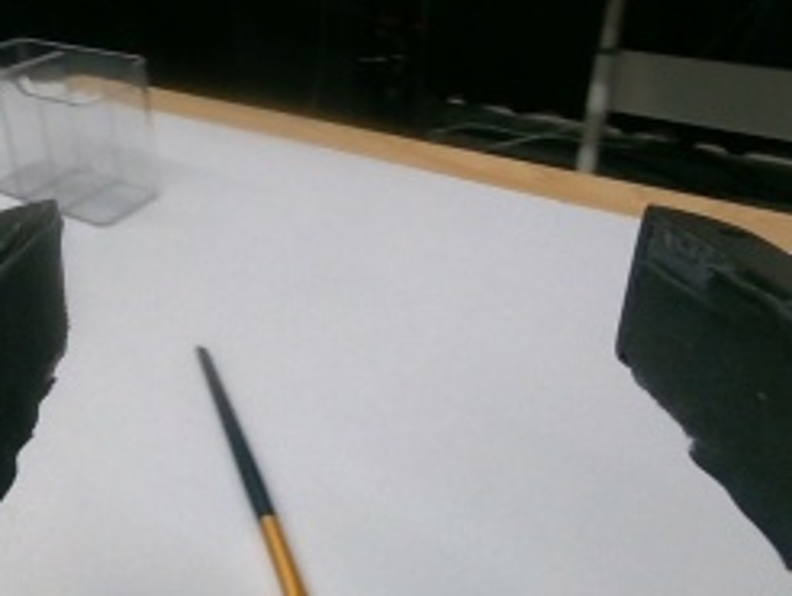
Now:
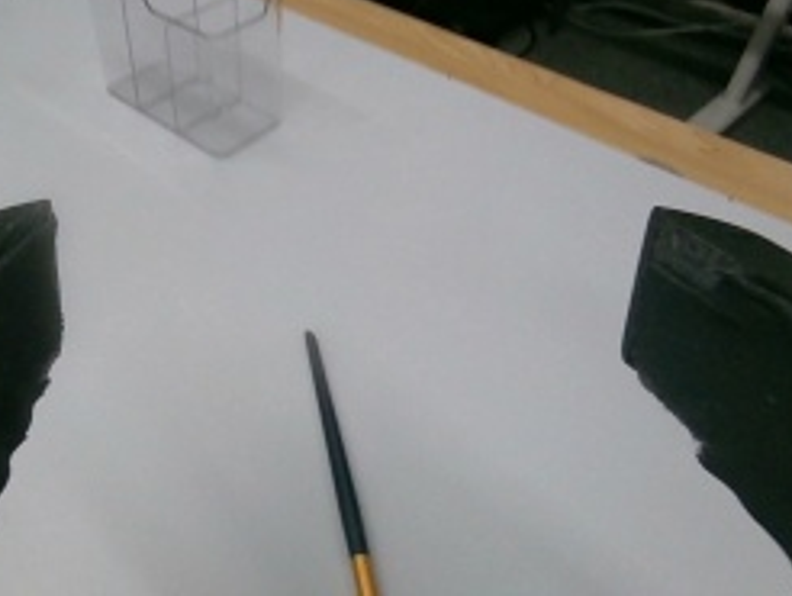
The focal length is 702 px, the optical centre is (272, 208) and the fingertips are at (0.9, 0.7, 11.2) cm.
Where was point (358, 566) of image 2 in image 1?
[267, 527]
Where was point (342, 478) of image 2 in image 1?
[247, 464]
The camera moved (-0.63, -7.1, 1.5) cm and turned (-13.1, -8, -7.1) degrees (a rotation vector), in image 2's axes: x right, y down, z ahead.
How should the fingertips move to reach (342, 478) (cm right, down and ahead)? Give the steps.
Match in image 1: (247, 464)
Lens distortion: small
With the camera's turn undone = (247, 464) rotated by (13.1, 8, 7.1) degrees = (324, 295)
Parallax in y = 295 - 478 = -183 px
Pixels from centre = 295 - 208 = 87 px
Depth = (focal length * move down - pixels from centre * move ahead) / parallax = (702 * (-7.1) - 87 * 1.5) / (-183) = (-4984.2 - 130.5) / (-183) = -5114.7 / (-183) = 27.9 cm
Right of the camera = (x - centre x) * depth / focal length = (342 - 272) * 27.9 / 702 = 2.8 cm
Down from the camera = (y - centre y) * depth / focal length = (478 - 208) * 27.9 / 702 = 10.7 cm
Offset = (right, down, depth) - fingertips = (2.8, 10.7, 27.9) - (0.9, 0.7, 11.2) = (1.9, 10.0, 16.7) cm
Would the fingertips close on that exact spot? no
